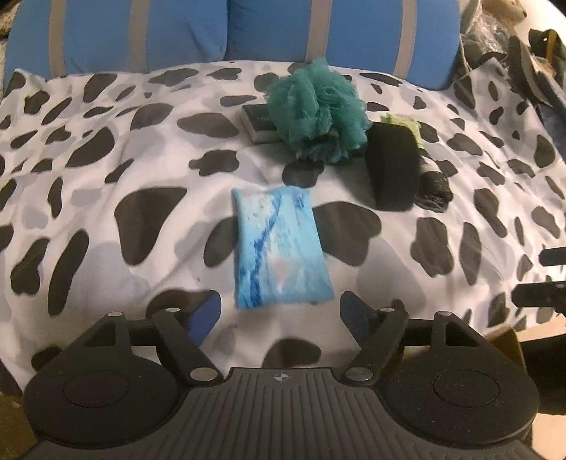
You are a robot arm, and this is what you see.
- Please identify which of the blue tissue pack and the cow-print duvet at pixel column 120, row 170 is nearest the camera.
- The blue tissue pack.
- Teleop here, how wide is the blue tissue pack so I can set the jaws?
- 0.072 meters.
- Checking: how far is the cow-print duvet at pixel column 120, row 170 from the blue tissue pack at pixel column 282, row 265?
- 0.225 meters.
